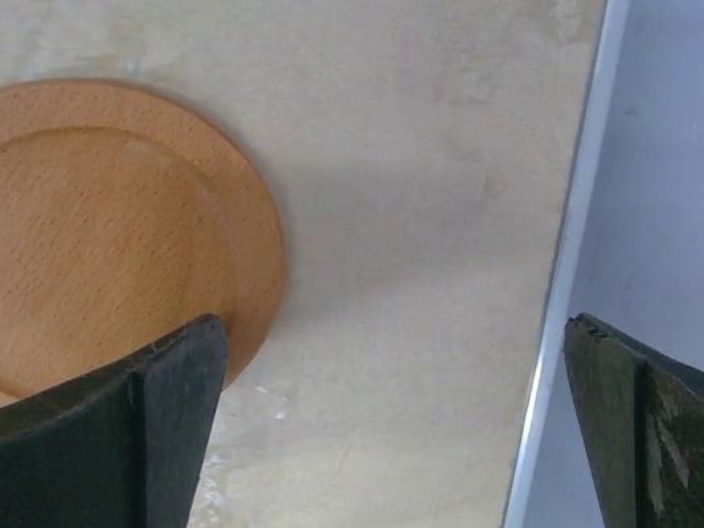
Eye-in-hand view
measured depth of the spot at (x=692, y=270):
19.0 cm.
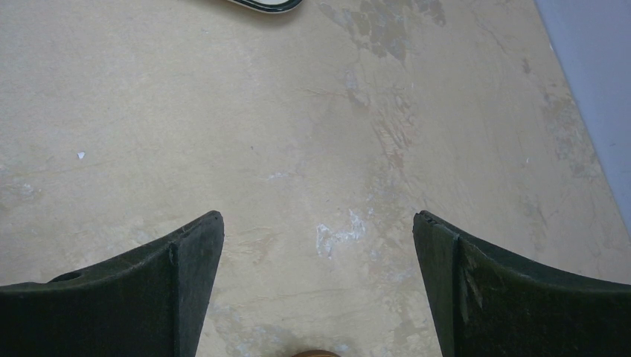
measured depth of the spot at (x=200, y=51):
29.9 cm.
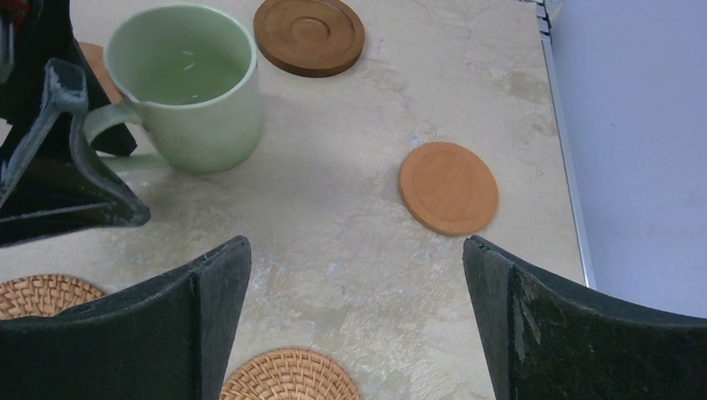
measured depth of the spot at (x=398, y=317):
26.5 cm.
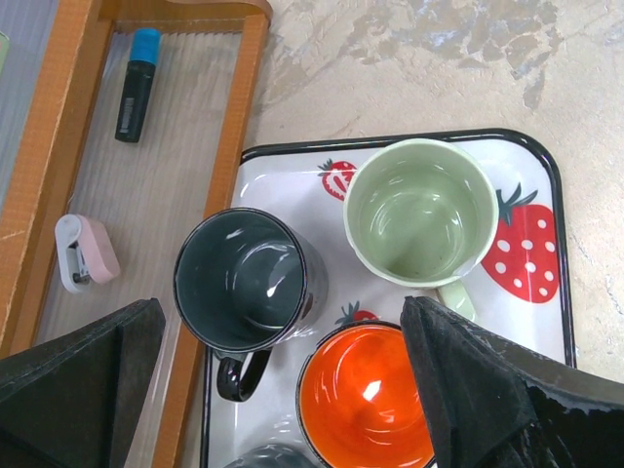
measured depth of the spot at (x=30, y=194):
22.3 cm.
